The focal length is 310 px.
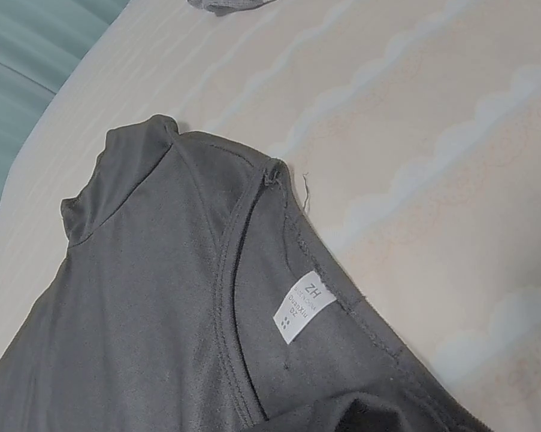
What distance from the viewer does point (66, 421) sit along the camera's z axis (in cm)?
19.1

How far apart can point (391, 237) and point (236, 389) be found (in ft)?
0.336

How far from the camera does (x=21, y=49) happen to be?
1.135 m

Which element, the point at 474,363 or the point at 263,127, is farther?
the point at 263,127

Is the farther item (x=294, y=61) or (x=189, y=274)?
(x=294, y=61)

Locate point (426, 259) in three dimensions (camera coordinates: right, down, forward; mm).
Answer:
(67, 16, 128)

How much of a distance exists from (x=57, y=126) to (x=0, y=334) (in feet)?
1.837

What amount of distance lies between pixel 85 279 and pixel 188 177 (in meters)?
0.146

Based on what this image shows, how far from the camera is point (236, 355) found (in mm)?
144

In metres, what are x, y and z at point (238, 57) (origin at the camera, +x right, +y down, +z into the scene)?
(-0.026, -0.152, 0.290)

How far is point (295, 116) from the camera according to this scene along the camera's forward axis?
209mm

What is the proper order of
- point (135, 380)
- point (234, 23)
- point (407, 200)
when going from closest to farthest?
point (407, 200) < point (135, 380) < point (234, 23)

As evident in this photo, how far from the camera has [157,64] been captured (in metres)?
0.412

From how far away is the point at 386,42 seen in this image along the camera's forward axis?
0.649ft

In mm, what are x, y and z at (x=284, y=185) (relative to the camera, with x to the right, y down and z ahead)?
(8, -17, 181)

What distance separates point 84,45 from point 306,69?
1.537m

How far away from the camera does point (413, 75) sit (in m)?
0.175

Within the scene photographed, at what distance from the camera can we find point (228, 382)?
13.8cm

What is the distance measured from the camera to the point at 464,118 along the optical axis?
0.147 metres

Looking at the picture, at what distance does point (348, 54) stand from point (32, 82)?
67.24 inches

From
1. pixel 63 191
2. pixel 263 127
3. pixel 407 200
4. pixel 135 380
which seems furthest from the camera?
pixel 63 191

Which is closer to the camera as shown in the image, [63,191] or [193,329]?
[193,329]

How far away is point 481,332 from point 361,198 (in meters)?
0.082
